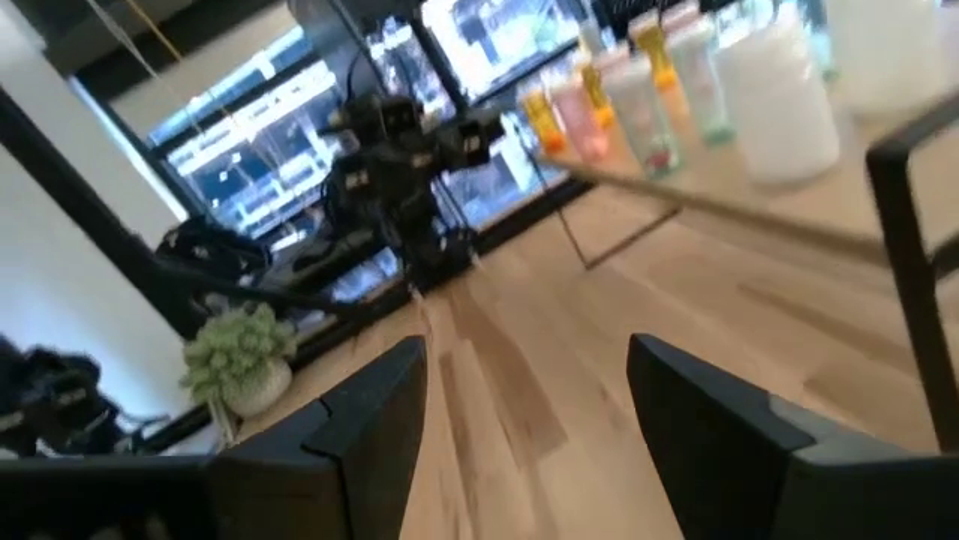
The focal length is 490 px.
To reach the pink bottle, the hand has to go right.
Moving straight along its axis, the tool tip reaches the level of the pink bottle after 275 mm.
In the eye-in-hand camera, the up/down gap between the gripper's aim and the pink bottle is 22 mm up.
